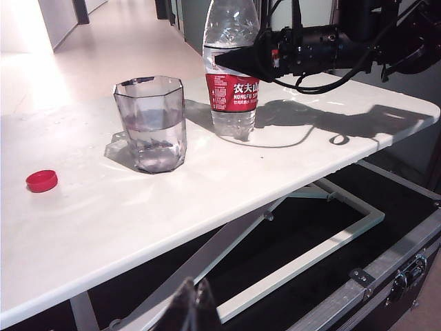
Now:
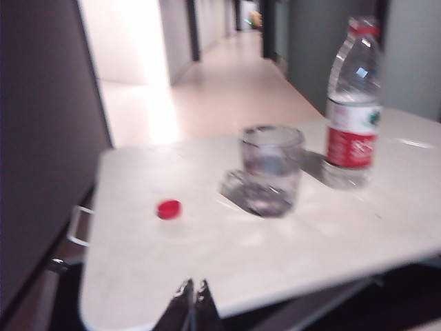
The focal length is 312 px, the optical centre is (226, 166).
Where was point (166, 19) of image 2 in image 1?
out of view
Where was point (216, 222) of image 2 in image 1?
[100, 186]
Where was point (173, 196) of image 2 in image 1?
[49, 167]
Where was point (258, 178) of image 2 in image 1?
[141, 133]
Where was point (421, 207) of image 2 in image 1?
[298, 144]
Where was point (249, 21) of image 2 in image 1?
out of view
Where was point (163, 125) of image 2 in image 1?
[52, 97]
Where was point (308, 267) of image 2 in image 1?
[196, 214]
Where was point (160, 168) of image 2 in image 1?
[32, 138]
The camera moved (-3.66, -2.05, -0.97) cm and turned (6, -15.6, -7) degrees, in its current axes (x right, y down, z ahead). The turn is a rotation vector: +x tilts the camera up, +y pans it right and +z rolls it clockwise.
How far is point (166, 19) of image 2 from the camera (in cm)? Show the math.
Same point in image 1: out of view, so can't triangulate
Depth by eye ≈ 574.6 cm
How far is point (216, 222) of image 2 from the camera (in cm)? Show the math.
Same point in image 1: (100, 186)
Lens distortion: small
With the camera's turn undone = (100, 186) rotated by (-6, 15.6, 7) degrees = (187, 207)
Shift in x = 187 - 216 = -29 px
Pixels from centre = 187 - 226 = -39 px
Depth = (focal length × move right - pixels from centre × move ahead) / shift = (312 × (-3.66) - (-39) × (-0.97)) / (-29) = (-1141.92 - 37.83) / (-29) = -1179.75 / (-29) = 40.7 cm
